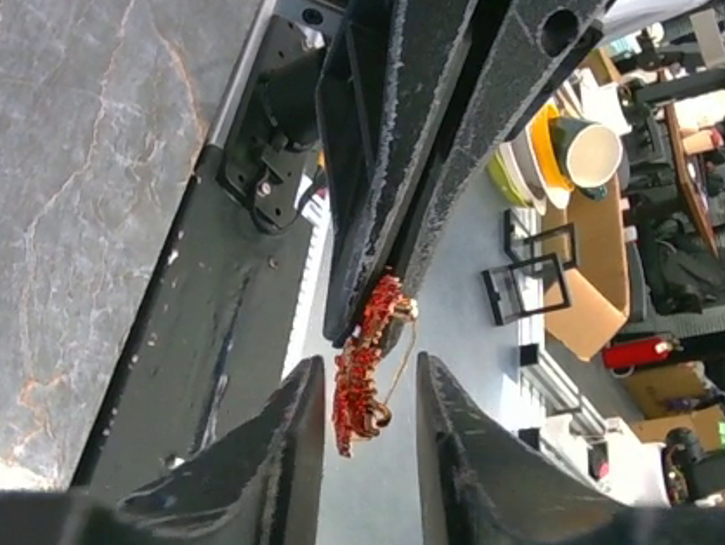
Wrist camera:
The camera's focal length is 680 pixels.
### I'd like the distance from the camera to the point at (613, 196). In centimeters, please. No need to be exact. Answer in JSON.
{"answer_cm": 120}

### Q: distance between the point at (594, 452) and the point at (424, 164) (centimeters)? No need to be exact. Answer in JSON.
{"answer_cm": 89}

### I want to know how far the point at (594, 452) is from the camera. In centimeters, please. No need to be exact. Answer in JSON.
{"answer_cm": 93}

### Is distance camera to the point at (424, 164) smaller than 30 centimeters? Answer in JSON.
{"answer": true}

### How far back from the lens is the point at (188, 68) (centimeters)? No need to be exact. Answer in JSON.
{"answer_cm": 48}

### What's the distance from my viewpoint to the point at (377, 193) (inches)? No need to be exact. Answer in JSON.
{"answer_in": 6}

